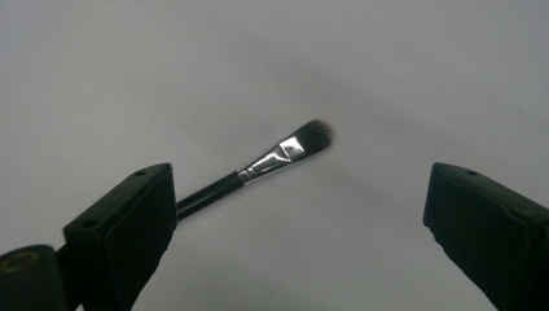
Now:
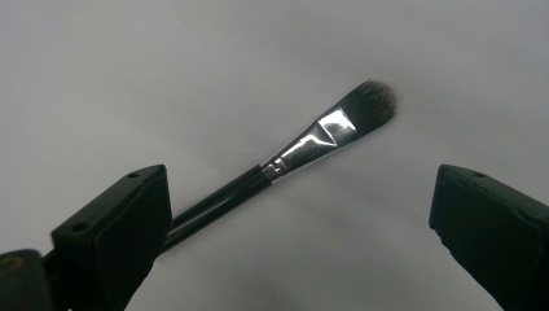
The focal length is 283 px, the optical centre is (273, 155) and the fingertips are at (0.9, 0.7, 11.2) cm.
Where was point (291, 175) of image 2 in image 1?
[259, 179]
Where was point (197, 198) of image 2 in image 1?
[184, 195]
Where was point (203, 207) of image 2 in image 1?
[189, 202]
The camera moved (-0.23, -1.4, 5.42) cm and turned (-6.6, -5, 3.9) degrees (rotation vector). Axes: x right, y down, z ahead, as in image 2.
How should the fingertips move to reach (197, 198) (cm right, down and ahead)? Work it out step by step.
In image 1: (184, 195)
Lens distortion: small
With the camera's turn undone = (184, 195) rotated by (6.6, 5, -3.9) degrees = (213, 167)
Shift in y = 167 − 198 = -31 px
Pixels from centre = 167 − 155 = 12 px
Depth = (focal length × move down − pixels from centre × move ahead) / shift = (283 × (-1.4) − 12 × 5.42) / (-31) = (-396.2 − 65.04) / (-31) = -461.24 / (-31) = 14.9 cm
Right of the camera = (x − centre x) × depth / focal length = (197 − 273) × 14.9 / 283 = -4.0 cm
Down from the camera = (y − centre y) × depth / focal length = (198 − 155) × 14.9 / 283 = 2.3 cm
From the fingertips = (right, down, depth) − fingertips = (-4.0, 2.3, 14.9) − (0.9, 0.7, 11.2) = (-4.9, 1.6, 3.7) cm
Would the fingertips close on that exact spot? no
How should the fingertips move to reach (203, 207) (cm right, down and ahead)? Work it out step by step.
In image 1: (189, 202)
Lens distortion: small
With the camera's turn undone = (189, 202) rotated by (6.6, 5, -3.9) degrees = (218, 173)
Shift in y = 173 − 207 = -34 px
Pixels from centre = 173 − 155 = 18 px
Depth = (focal length × move down − pixels from centre × move ahead) / shift = (283 × (-1.4) − 18 × 5.42) / (-34) = (-396.2 − 97.56) / (-34) = -493.76 / (-34) = 14.5 cm
Right of the camera = (x − centre x) × depth / focal length = (203 − 273) × 14.5 / 283 = -3.6 cm
Down from the camera = (y − centre y) × depth / focal length = (207 − 155) × 14.5 / 283 = 2.7 cm
From the fingertips = (right, down, depth) − fingertips = (-3.6, 2.7, 14.5) − (0.9, 0.7, 11.2) = (-4.5, 2.0, 3.3) cm
Would the fingertips close on that exact spot? no
